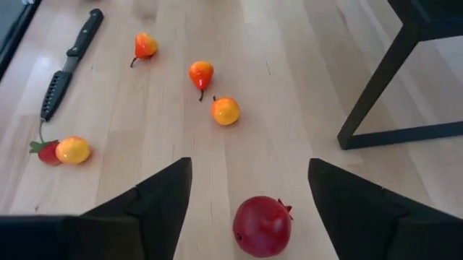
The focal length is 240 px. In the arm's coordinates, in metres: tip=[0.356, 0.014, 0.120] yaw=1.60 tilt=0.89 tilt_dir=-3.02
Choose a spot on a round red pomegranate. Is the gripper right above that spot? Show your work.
Round red pomegranate: at (262, 217)
Where the gripper would land: (256, 210)
Offset right in the image ≈ 0.005 m
Offset up in the image ≈ -0.006 m
Image right, in the arm's axes = (cos(yaw), sin(yaw)) = (cos(1.60), sin(1.60)) = (-0.029, 1.000)
Image up, in the arm's axes = (-sin(yaw), cos(yaw)) = (-1.000, -0.029)
Move = offset right × image right + offset up × image up = 0.005 × (-0.029, 1.000) + (-0.006) × (-1.000, -0.029) = (0.006, 0.005) m
New position = tip + move = (0.356, 0.014) + (0.006, 0.005) = (0.362, 0.019) m
Length of the move = √(0.006² + 0.005²) = 0.008 m
Lined up (within 0.02 m)? 0.008 < 0.02, so yes
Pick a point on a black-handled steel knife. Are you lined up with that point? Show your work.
Black-handled steel knife: at (61, 78)
Where the gripper would land: (256, 210)
Offset right in the image ≈ -0.261 m
Offset up in the image ≈ 0.187 m
Image right, in the arm's axes = (cos(yaw), sin(yaw)) = (cos(1.60), sin(1.60)) = (-0.029, 1.000)
Image up, in the arm's axes = (-sin(yaw), cos(yaw)) = (-1.000, -0.029)
Move = offset right × image right + offset up × image up = -0.261 × (-0.029, 1.000) + 0.187 × (-1.000, -0.029) = (-0.179, -0.266) m
New position = tip + move = (0.356, 0.014) + (-0.179, -0.266) = (0.177, -0.252) m
Length of the move = √((-0.179)² + (-0.266)²) = 0.321 m
Lined up (within 0.02 m)? 0.321 ≥ 0.02, so no
